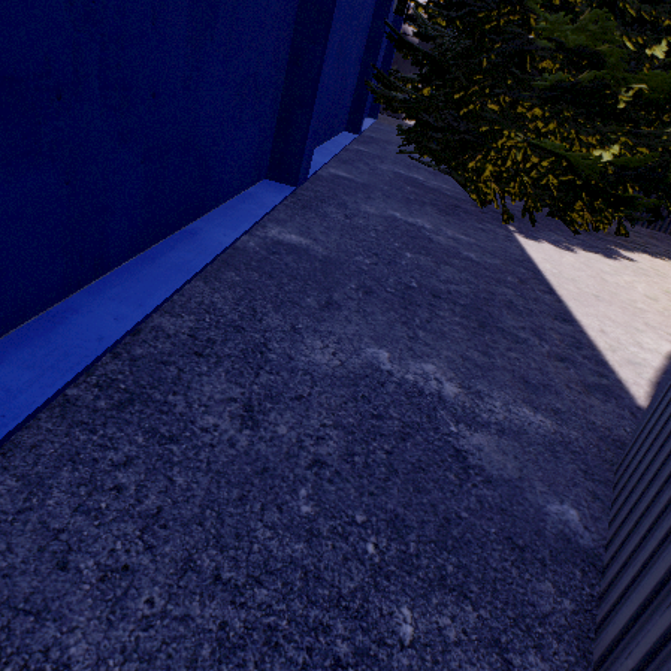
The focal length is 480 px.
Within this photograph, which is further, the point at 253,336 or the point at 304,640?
the point at 253,336

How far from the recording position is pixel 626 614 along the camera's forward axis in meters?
1.89

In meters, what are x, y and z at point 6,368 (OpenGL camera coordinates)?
(-1.69, -0.16, -2.64)

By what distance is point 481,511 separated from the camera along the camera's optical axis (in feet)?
8.50

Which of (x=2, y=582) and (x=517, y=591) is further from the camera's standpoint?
(x=517, y=591)

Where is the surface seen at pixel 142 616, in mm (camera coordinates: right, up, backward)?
(-665, -973, -1825)

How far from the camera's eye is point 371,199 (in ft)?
27.2

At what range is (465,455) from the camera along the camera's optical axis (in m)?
2.95

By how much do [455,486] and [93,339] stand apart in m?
2.29

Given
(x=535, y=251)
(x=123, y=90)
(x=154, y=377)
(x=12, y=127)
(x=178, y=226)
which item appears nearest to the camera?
(x=12, y=127)

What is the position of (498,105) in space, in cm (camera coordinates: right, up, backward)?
(317, 448, -872)

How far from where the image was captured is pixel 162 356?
310cm

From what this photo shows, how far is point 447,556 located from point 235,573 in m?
0.97

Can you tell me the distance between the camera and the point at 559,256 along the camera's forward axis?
8171mm

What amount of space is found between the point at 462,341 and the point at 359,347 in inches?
43.3

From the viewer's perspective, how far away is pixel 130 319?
10.8ft

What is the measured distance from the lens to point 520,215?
10.7 meters

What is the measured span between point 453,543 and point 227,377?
1.61 m

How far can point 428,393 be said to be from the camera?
11.3 feet

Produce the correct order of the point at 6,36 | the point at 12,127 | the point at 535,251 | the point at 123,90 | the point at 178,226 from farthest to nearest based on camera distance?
the point at 535,251 → the point at 178,226 → the point at 123,90 → the point at 12,127 → the point at 6,36

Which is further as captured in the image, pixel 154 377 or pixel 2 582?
pixel 154 377

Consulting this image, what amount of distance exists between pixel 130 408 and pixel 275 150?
5.63 metres

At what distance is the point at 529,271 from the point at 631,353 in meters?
2.18
